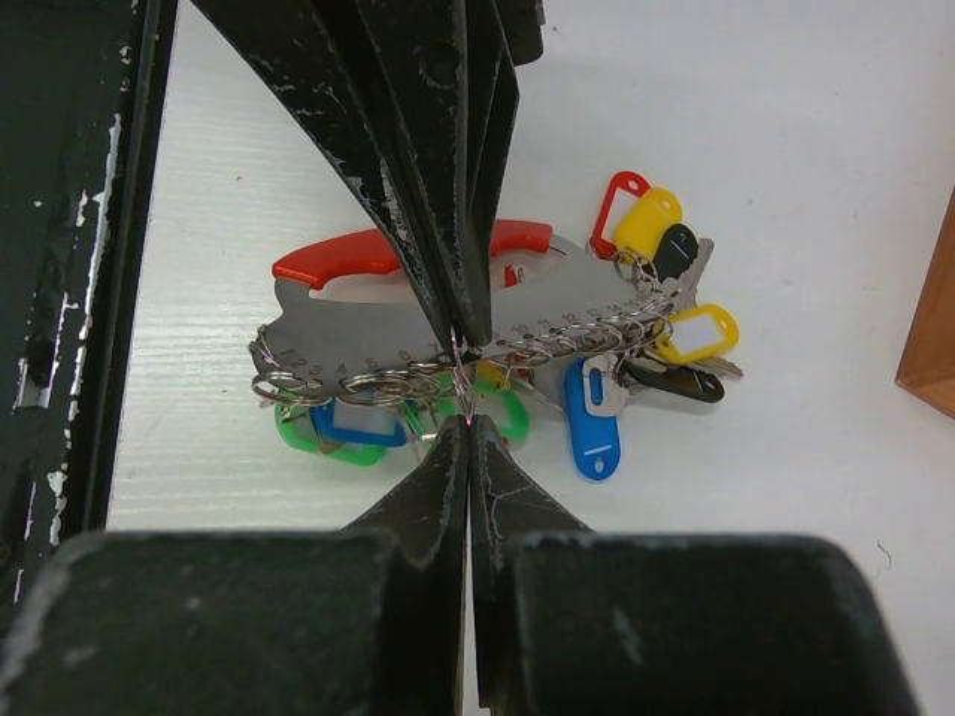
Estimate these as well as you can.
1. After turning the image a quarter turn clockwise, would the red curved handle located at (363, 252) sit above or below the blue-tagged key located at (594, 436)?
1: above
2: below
1
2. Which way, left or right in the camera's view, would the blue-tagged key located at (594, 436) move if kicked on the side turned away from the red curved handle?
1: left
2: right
1
